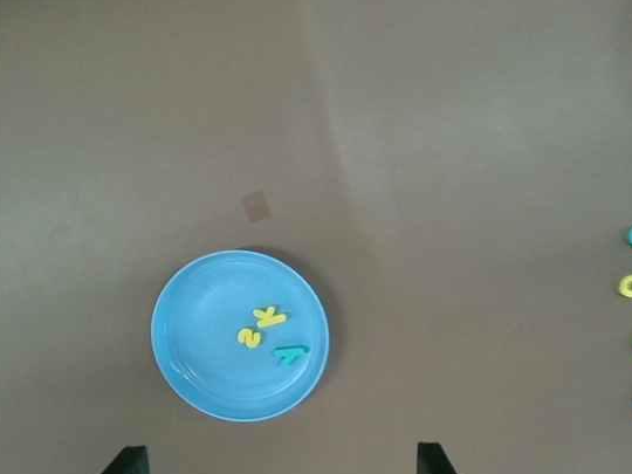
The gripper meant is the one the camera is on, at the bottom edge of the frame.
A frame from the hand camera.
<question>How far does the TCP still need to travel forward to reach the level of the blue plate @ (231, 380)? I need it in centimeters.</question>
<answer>36.0 cm</answer>
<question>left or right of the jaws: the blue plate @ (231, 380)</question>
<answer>left</answer>
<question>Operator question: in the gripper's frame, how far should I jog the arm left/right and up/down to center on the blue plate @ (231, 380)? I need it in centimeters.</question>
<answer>8.7 cm left, then 8.6 cm down</answer>
